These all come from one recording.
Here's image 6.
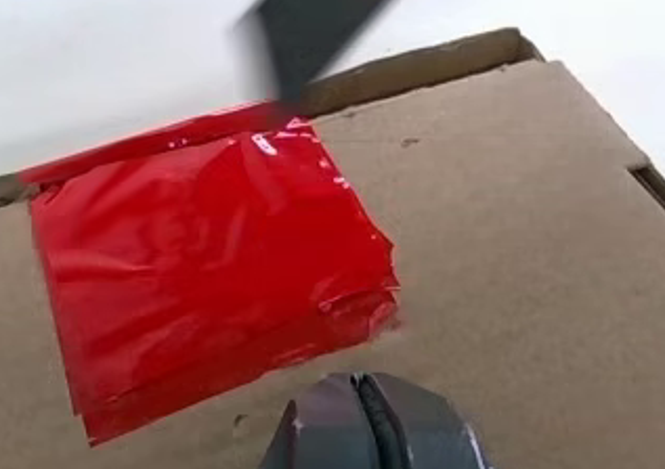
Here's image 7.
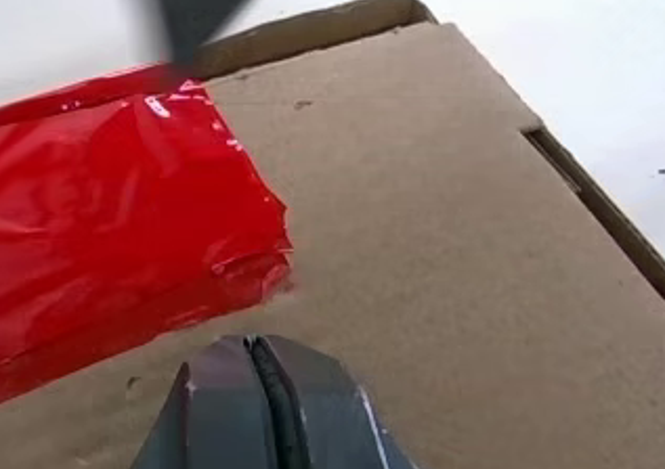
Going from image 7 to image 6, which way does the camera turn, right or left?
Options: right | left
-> left
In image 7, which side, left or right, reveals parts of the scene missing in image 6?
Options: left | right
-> right
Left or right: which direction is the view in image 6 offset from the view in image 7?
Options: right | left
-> left
